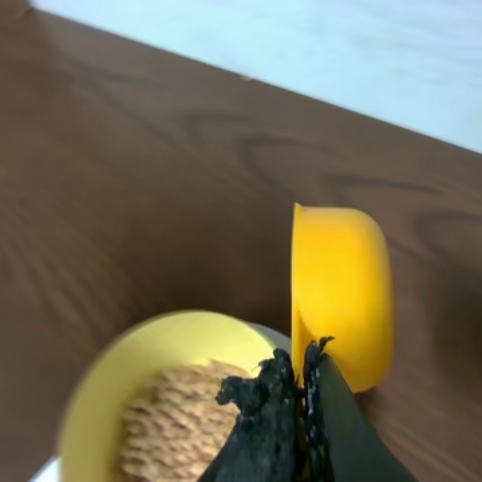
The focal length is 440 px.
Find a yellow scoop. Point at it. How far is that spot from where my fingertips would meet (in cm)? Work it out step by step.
Where the fingertips would meet: at (285, 398), depth ≈ 9.5 cm
Yellow scoop: at (339, 259), depth ≈ 12.4 cm
Forward = object depth - fingertip depth = 12.4 - 9.5 = 2.9 cm
Right of the fingertips ≈ 1.5 cm
Down from the fingertips ≈ -2.9 cm
Straight-line distance = sqrt(forward^2 + right^2 + down^2) = sqrt(2.9^2 + 1.5^2 + (-2.9)^2) = 4.4 cm
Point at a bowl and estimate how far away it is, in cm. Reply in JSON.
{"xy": [188, 336], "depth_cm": 25.6}
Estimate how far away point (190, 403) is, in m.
0.25
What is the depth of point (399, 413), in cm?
28.0
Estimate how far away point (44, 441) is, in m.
0.30
